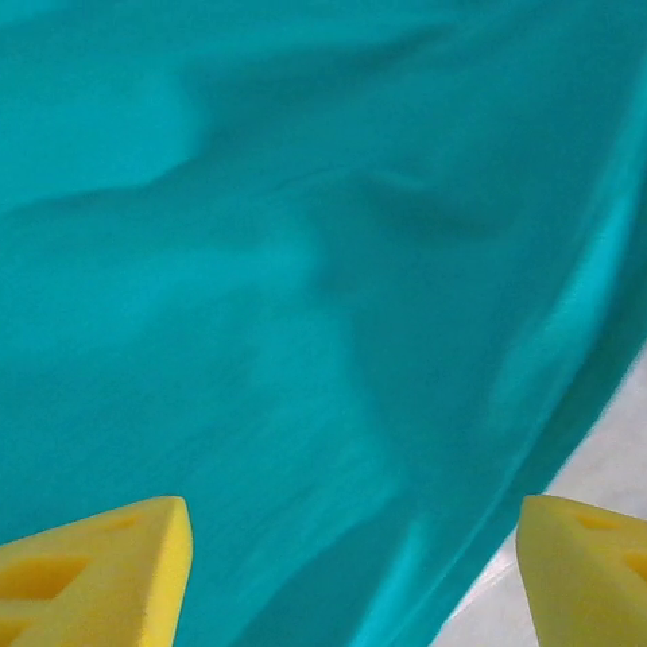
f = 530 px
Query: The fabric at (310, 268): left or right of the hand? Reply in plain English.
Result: Relative to the gripper, the fabric at (310, 268) is on the left.
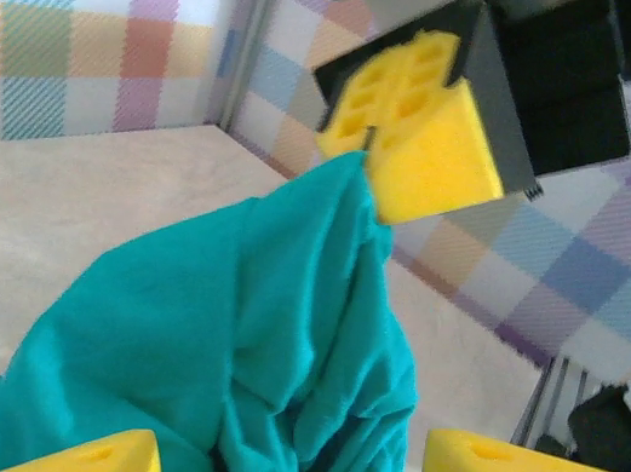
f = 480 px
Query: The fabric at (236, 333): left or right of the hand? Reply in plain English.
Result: Relative to the gripper, the fabric at (236, 333) is on the left.
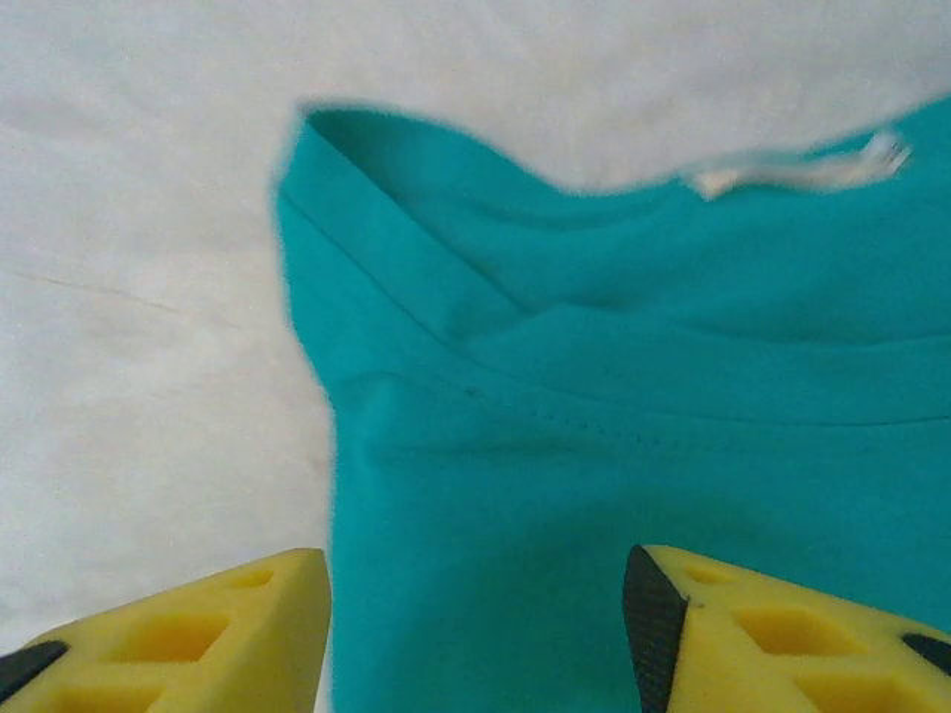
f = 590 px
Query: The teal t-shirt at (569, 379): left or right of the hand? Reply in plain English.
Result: Relative to the gripper, the teal t-shirt at (569, 379) is on the right.
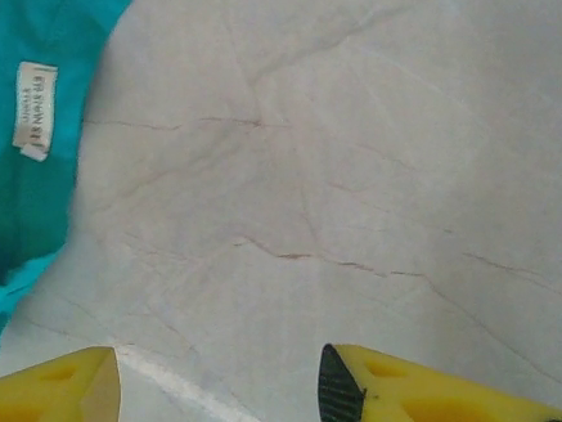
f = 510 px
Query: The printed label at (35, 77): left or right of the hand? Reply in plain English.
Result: Relative to the gripper, the printed label at (35, 77) is on the left.
